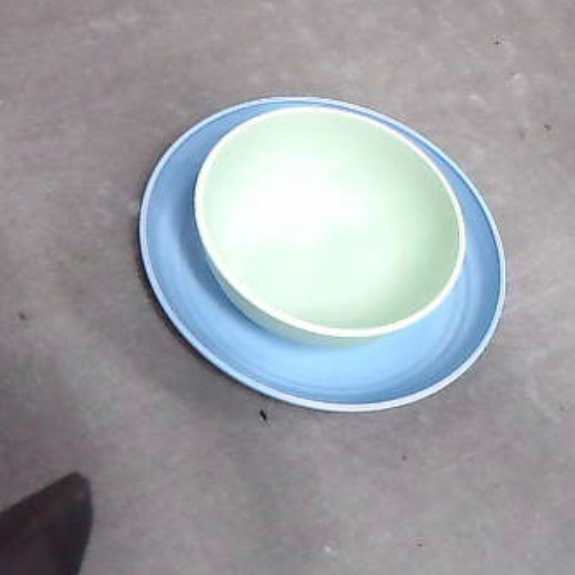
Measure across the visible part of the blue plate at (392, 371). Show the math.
True size ~ 20.4 cm
Opposite edges: (155, 170), (489, 337)
Size in pixels = sqrt((489 - 155)**2 + (337 - 170)**2) = 373 px
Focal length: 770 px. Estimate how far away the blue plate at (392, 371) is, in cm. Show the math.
Distance from the camera = focal length * true size / size in pixels = 770 * 20.4 / 373 = 42.1 cm
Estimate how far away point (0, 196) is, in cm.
40.2
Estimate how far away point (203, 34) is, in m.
0.500
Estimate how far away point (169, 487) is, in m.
0.354
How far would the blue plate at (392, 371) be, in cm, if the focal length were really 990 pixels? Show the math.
Distance from the camera = focal length * true size / size in pixels = 990 * 20.4 / 373 = 54.1 cm
